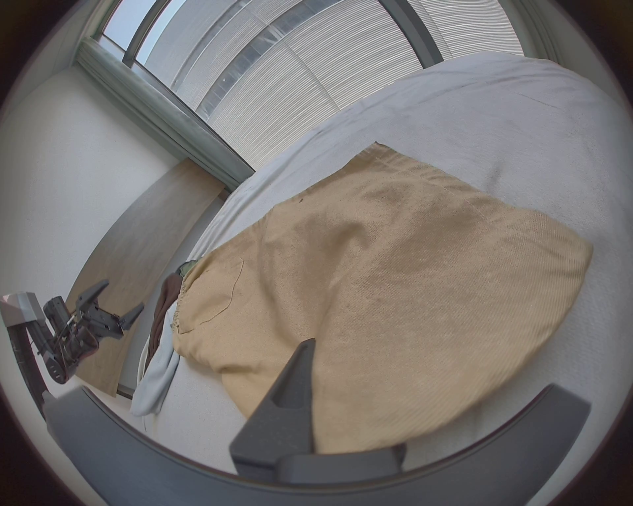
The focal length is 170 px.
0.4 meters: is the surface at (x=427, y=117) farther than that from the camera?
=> no
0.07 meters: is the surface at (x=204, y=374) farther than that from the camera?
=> yes
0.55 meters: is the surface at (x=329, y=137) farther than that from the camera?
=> no
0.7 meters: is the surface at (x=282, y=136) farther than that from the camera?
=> yes
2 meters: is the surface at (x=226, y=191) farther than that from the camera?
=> no
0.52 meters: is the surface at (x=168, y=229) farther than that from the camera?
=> yes
